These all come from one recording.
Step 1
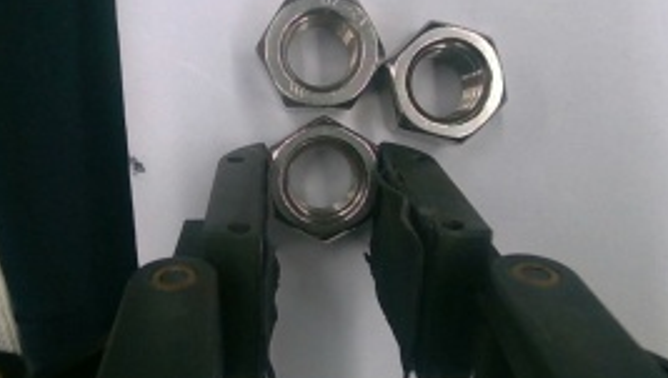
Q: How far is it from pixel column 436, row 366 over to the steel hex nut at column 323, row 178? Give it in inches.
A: About 1.4 in
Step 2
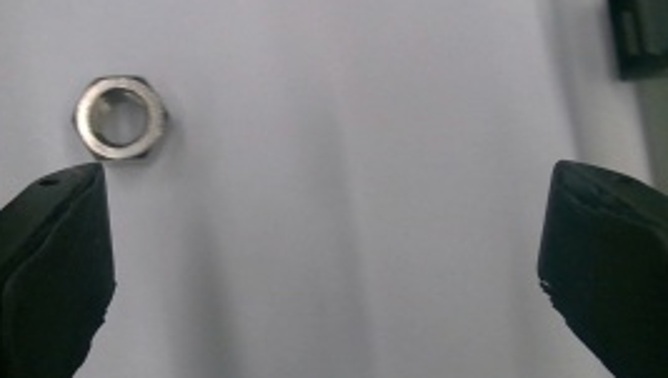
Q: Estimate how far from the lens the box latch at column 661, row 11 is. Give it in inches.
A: About 5.6 in
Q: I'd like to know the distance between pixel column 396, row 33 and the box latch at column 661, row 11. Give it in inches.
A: About 2.6 in
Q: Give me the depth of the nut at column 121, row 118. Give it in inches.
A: About 5.4 in
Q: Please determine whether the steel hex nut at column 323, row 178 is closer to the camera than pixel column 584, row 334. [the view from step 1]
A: No
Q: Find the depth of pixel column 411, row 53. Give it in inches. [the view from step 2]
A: About 6.1 in
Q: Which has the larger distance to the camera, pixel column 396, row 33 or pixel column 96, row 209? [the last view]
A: Pixel column 396, row 33
